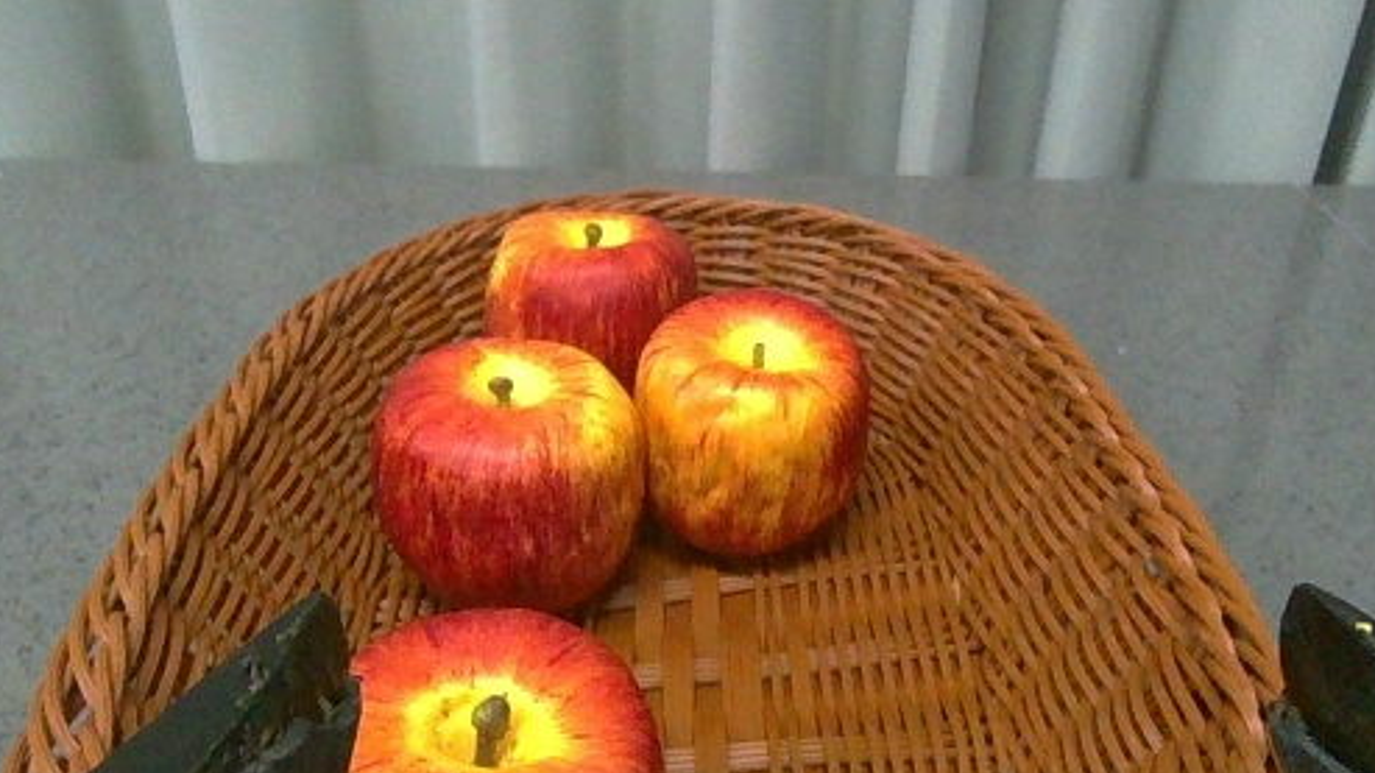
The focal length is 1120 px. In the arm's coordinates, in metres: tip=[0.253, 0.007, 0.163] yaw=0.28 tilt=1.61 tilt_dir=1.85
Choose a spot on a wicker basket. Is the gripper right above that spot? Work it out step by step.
Wicker basket: at (1111, 436)
Going straight down, the gripper lands: below the picture
Gap right in the picture ~ 0.099 m
Gap up in the picture ~ 0.158 m
Picture right, in the arm's axes = (cos(yaw), sin(yaw)) = (cos(0.28), sin(0.28)) = (0.961, 0.276)
Picture up, in the arm's axes = (-sin(yaw), cos(yaw)) = (-0.276, 0.961)
Move = gap right * picture right + gap up * picture up = 0.099 * (0.961, 0.276) + 0.158 * (-0.276, 0.961) = (0.052, 0.179) m
Goal = tip + move = (0.253, 0.007) + (0.052, 0.179) = (0.305, 0.186) m
Distance to move = sqrt(0.052**2 + 0.179**2) = 0.186 m
Lined up (within 0.02 m)? 0.186 >= 0.02, so no
